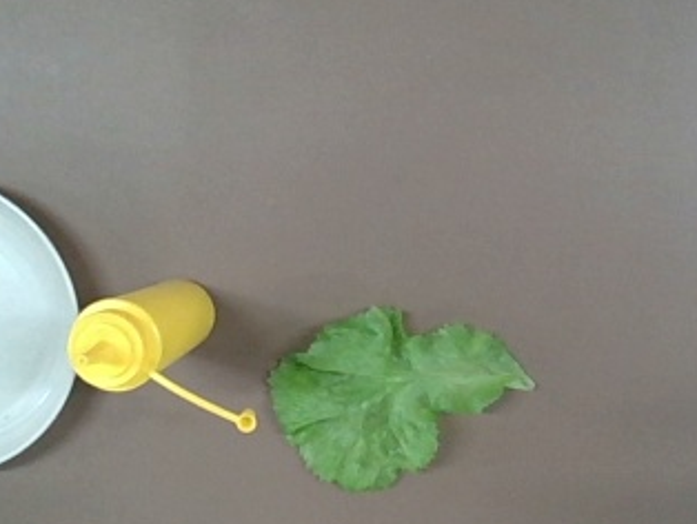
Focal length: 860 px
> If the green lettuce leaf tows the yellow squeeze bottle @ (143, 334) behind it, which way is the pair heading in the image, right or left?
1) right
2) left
1
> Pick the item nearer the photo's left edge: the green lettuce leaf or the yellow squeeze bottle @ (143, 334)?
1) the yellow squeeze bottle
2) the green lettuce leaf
1
